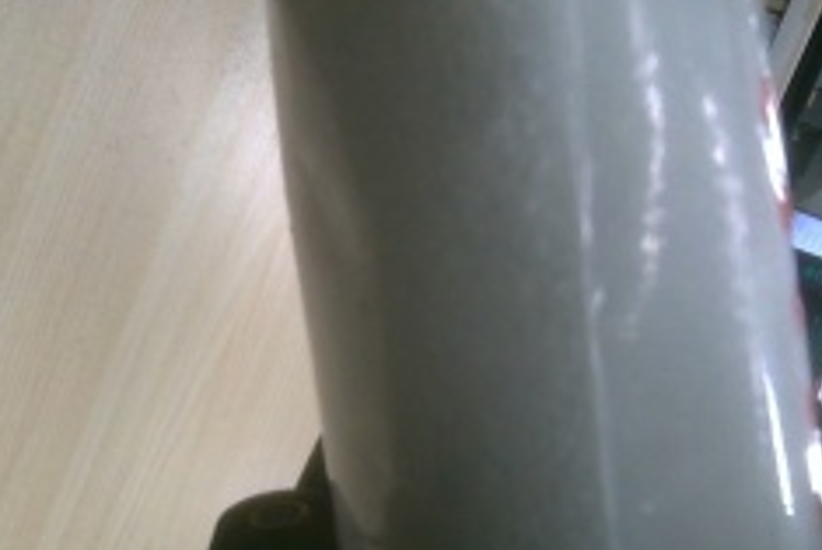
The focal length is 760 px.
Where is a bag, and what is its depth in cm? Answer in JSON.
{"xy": [575, 320], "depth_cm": 6.0}
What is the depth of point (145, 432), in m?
0.302
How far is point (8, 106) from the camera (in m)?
0.189
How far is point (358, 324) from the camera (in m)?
0.064
